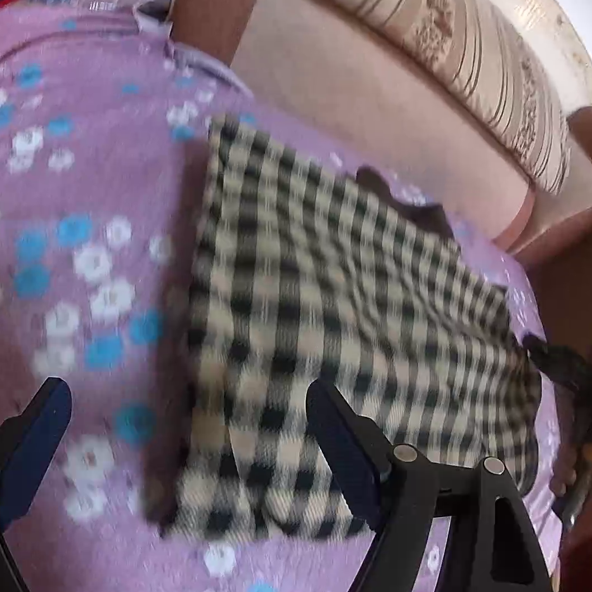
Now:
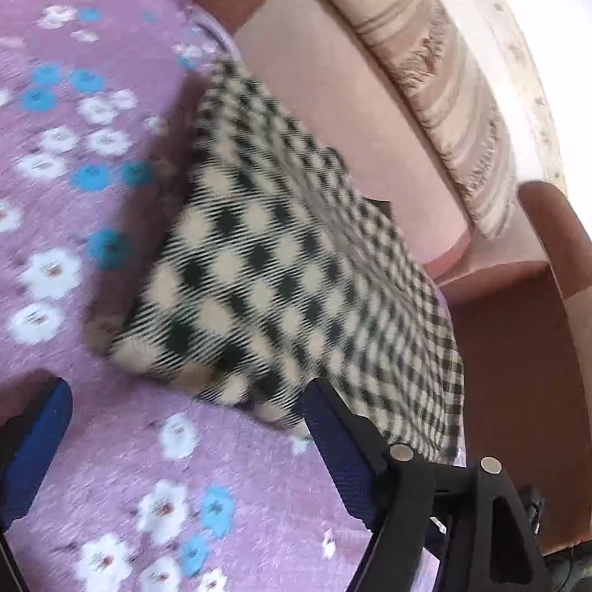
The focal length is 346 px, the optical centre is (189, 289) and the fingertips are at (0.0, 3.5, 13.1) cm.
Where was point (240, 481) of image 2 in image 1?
[282, 575]
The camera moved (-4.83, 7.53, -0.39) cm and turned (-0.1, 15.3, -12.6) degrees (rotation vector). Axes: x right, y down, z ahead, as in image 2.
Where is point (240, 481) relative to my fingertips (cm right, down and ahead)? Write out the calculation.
Same point in image 1: (282, 575)
Lens distortion: large, but it has little effect on this depth
Corrected for the turn = (282, 575) rotated by (0.1, -15.3, 12.6) degrees = (125, 574)
Disparity in x = 125 - 240 = -115 px
Pixels from centre = 125 - 189 = -64 px
Depth = (focal length * move right - pixels from centre * move ahead) / disparity = (346 * (-4.83) - (-64) * (-0.39)) / (-115) = (-1671.18 - 24.96) / (-115) = -1696.14 / (-115) = 14.7 cm
Right of the camera ≈ 2.5 cm
Down from the camera ≈ 9.2 cm
Offset = (right, down, depth) - fingertips = (2.5, 9.2, 14.7) - (0.0, 3.5, 13.1) = (2.5, 5.7, 1.6) cm
Would the fingertips close on that exact spot? no
